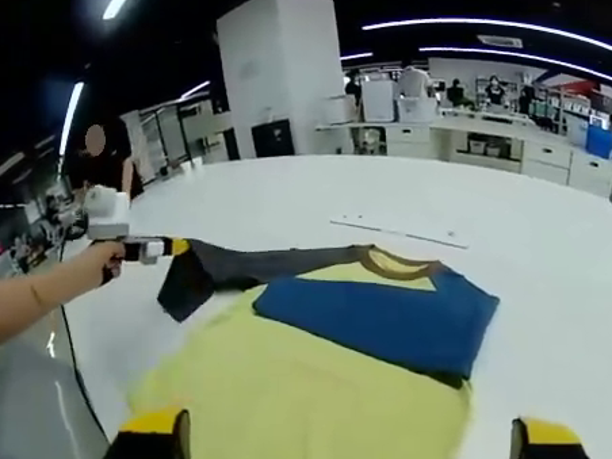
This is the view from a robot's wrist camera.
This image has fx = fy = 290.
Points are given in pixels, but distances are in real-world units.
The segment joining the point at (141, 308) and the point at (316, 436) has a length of 41.7 centimetres.
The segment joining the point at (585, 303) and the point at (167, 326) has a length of 65.0 centimetres.
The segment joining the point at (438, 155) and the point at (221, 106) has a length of 261.0 centimetres.
